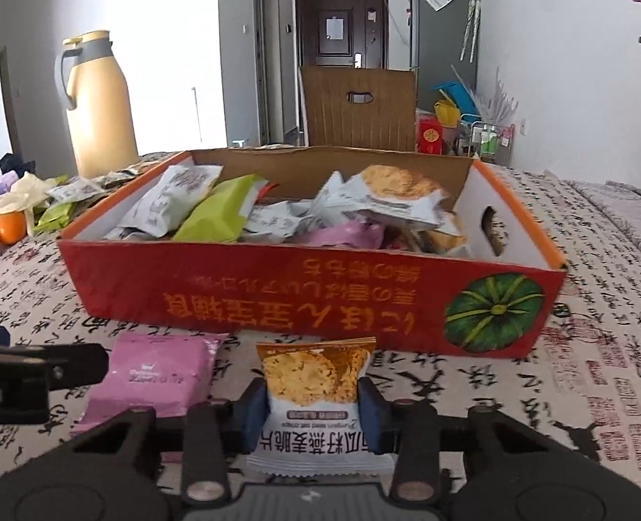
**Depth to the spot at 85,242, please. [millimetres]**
Approximately 194mm.

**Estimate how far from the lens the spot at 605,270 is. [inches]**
Approximately 11.6in.

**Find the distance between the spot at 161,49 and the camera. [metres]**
Approximately 2.325m.

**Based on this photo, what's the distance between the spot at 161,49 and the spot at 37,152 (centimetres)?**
Approximately 200.8cm.

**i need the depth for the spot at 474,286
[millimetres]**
Approximately 172mm.

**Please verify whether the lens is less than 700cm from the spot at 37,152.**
Yes.

